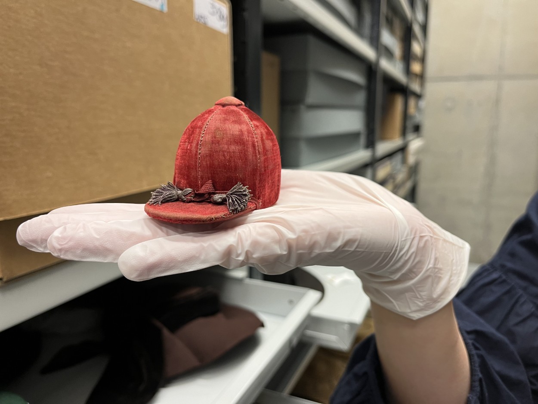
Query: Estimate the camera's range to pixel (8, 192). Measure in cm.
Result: Roughly 17.4 cm.
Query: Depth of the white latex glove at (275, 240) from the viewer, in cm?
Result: Roughly 18.0 cm.
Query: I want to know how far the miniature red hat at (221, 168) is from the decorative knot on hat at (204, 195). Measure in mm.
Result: Roughly 15 mm.
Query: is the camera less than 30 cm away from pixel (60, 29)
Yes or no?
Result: Yes.
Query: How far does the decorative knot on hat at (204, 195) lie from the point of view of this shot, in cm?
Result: Roughly 19.1 cm.
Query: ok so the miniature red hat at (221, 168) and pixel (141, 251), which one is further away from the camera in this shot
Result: The miniature red hat at (221, 168).
